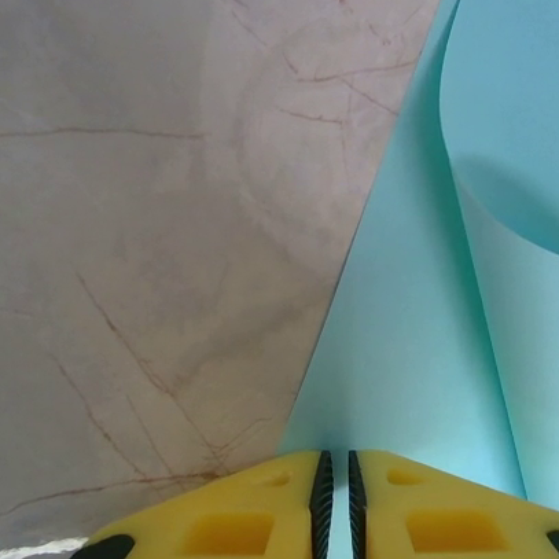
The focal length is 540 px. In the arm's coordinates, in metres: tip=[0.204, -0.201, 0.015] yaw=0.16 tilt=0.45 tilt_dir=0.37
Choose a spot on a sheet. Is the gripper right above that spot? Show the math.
Sheet: at (545, 146)
Going straight down, the gripper lands at: (335, 474)
Gap right in the image ≈ 0.037 m
Gap up in the image ≈ 0.054 m
Image right, in the arm's axes = (cos(yaw), sin(yaw)) = (cos(0.16), sin(0.16)) = (0.987, 0.159)
Image up, in the arm's axes = (-sin(yaw), cos(yaw)) = (-0.159, 0.987)
Move = gap right × image right + gap up × image up = 0.037 × (0.987, 0.159) + 0.054 × (-0.159, 0.987) = (0.028, 0.059) m
Target = tip + move = (0.204, -0.201) + (0.028, 0.059) = (0.232, -0.142) m
Length of the move = √(0.028² + 0.059²) = 0.065 m
Lined up (within 0.02 m)? 0.065 ≥ 0.02, so no
